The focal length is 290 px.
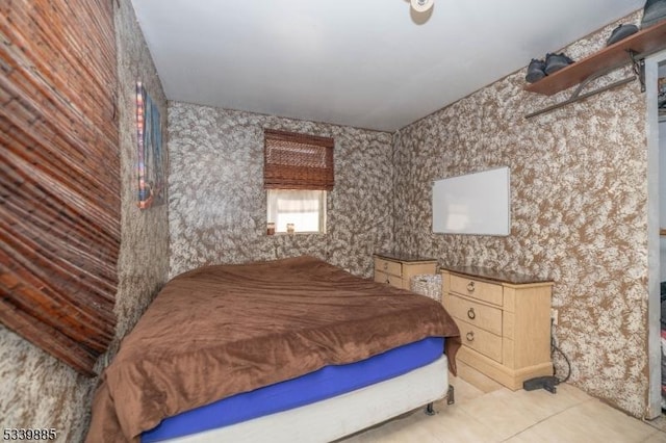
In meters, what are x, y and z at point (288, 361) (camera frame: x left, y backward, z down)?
(0.20, -1.32, 0.64)

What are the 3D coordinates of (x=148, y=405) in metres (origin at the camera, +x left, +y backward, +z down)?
(0.68, -1.07, 0.68)

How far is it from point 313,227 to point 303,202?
14.4 inches

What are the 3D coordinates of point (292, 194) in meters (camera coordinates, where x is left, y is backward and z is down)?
(0.53, -3.84, -0.35)

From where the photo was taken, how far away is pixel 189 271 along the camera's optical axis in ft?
9.12

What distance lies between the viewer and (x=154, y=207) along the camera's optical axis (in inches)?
90.9

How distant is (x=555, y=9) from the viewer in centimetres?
181

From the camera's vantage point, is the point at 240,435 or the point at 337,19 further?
the point at 337,19

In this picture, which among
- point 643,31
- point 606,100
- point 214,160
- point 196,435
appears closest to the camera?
point 196,435

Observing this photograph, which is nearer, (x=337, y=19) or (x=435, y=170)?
(x=337, y=19)

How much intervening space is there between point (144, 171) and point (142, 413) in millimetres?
1399

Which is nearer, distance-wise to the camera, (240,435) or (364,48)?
(240,435)

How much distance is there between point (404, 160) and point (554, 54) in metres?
2.12

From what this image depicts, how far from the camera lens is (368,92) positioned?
296cm

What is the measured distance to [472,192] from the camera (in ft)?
9.87

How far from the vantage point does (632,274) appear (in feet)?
5.91

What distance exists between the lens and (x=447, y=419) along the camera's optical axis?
68.2 inches

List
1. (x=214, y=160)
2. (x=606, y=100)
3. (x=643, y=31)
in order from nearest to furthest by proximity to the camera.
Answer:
(x=643, y=31), (x=606, y=100), (x=214, y=160)

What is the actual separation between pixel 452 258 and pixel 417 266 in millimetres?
390

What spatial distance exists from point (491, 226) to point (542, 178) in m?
0.62

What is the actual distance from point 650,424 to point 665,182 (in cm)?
183

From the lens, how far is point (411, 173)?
13.0 feet

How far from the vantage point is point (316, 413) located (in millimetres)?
1393
